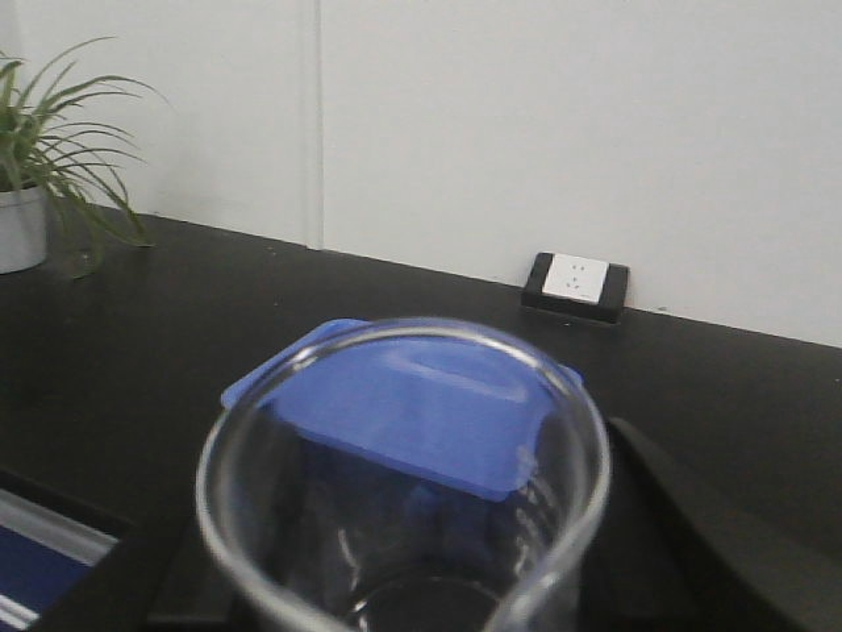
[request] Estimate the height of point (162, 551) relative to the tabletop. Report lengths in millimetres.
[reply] 303
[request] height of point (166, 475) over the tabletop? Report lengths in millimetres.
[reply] 0
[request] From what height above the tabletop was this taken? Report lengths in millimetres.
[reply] 366
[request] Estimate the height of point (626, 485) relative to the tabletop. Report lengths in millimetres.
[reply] 307
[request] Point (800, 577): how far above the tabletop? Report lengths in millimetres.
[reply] 316
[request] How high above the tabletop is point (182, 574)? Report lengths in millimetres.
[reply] 304
